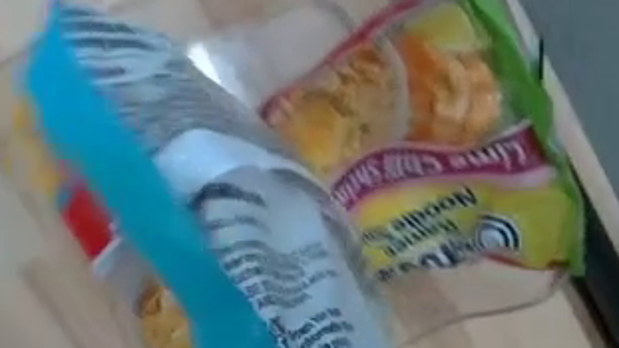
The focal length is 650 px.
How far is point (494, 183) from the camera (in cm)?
23.5
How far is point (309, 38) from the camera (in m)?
0.330
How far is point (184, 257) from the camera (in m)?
0.097
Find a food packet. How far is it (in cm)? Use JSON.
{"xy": [414, 120], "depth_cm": 24.0}
